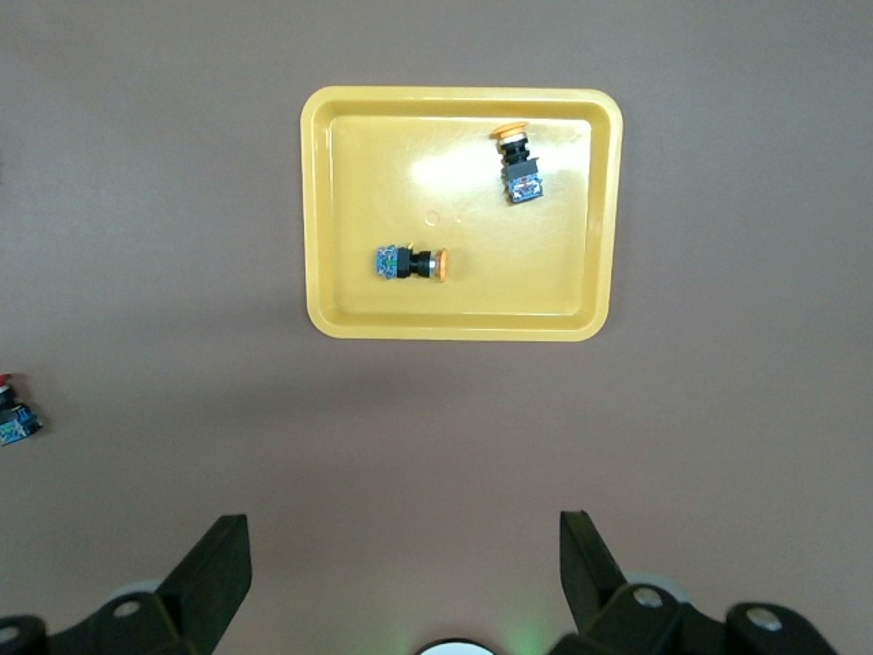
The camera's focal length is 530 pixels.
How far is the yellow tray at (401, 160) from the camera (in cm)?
56.4
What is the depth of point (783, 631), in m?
0.091
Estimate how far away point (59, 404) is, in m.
0.641
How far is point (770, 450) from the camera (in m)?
0.633
